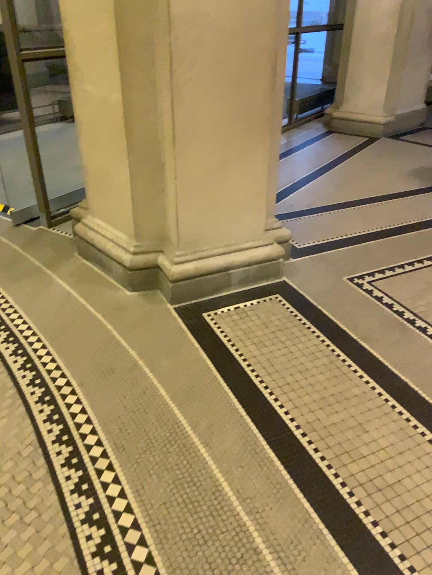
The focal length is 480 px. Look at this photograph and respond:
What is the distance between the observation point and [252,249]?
2.74m

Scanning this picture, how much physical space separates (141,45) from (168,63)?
154mm

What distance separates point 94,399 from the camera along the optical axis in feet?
6.50

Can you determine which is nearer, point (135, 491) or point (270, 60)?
point (135, 491)

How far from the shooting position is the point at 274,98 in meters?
2.41

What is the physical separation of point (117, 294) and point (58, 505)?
1.32 m

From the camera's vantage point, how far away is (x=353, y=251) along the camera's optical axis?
3199mm

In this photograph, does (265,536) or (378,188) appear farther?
(378,188)

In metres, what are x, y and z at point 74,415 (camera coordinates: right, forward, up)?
(-0.56, 1.90, -0.54)

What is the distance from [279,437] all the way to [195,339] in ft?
2.30

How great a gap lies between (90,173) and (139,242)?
1.81 feet

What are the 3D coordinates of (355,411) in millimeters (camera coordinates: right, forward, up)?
(570, 1936, -528)

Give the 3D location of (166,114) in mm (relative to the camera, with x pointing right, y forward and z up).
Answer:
(-235, 2307, 808)

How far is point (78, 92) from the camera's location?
8.66 feet

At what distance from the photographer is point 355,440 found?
1808 millimetres

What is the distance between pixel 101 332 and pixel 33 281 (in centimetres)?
74

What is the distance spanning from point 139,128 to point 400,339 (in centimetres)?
167

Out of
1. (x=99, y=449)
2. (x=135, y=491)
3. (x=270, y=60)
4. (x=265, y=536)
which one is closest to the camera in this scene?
(x=265, y=536)

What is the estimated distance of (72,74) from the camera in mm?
2627

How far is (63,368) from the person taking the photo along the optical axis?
7.04 ft

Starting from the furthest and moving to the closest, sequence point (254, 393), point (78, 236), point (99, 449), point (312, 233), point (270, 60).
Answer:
1. point (312, 233)
2. point (78, 236)
3. point (270, 60)
4. point (254, 393)
5. point (99, 449)

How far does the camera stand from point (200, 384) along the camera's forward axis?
2.06 m

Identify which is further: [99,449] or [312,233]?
[312,233]
